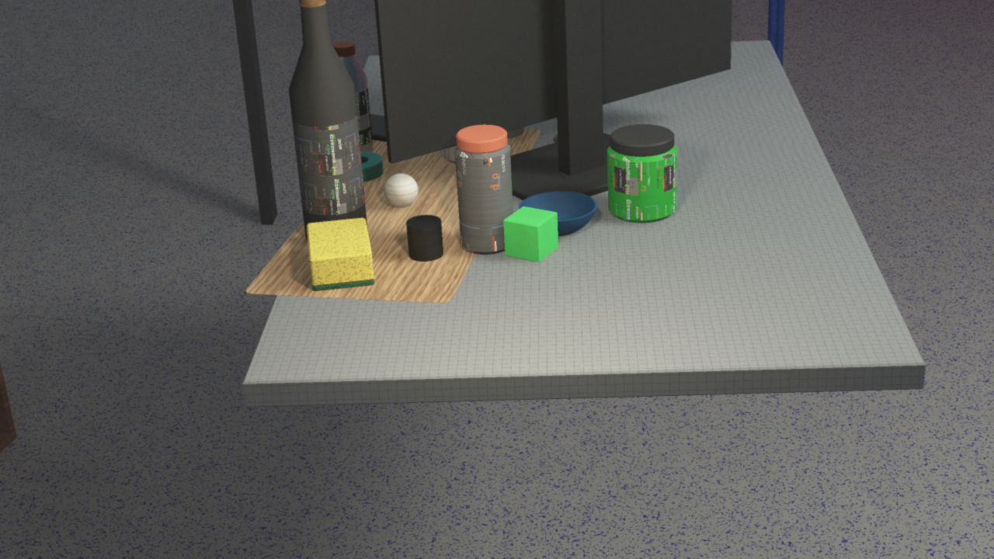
Looking through the camera, the cube near 530,234 is about 1.68 m away.
The z-distance from the camera to the bowl near 566,207 is 1.80 m.
The depth of the jar near 642,173 is 1.74 m.
